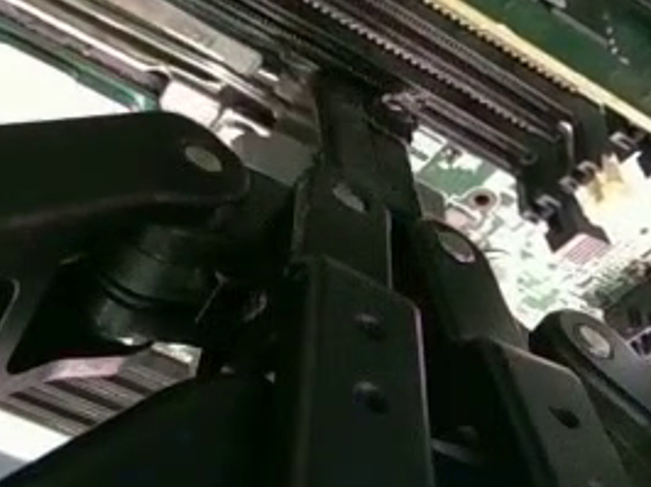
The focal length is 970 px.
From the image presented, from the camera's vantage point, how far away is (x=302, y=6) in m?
0.146

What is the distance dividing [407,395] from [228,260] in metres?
0.031

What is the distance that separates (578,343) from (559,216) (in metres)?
0.040

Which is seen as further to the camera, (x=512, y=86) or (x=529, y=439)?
(x=512, y=86)

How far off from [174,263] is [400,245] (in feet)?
0.107

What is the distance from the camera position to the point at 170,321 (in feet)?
0.354

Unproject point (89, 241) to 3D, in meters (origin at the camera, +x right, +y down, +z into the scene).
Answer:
(-0.024, 0.000, 0.097)

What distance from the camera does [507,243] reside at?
182 mm

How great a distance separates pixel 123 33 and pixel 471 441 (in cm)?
8.7

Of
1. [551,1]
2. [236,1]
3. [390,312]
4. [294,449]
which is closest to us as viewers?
[294,449]

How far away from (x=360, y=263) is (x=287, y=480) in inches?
1.54

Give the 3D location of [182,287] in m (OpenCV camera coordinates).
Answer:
(-0.016, 0.005, 0.107)

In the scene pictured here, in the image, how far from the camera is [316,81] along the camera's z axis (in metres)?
0.148

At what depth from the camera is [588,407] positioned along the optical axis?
0.098 metres

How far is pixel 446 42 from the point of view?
0.145 m

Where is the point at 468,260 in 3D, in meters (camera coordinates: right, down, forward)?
(0.018, 0.002, 0.125)

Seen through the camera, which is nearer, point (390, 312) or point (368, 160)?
point (390, 312)

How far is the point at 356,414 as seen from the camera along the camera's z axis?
81 millimetres

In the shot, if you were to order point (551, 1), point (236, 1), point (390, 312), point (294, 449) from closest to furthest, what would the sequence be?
point (294, 449) → point (390, 312) → point (551, 1) → point (236, 1)

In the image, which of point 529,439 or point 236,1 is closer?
point 529,439

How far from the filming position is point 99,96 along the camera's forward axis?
15.2cm

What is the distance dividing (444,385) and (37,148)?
0.162 feet

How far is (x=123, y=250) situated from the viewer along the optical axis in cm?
10.2
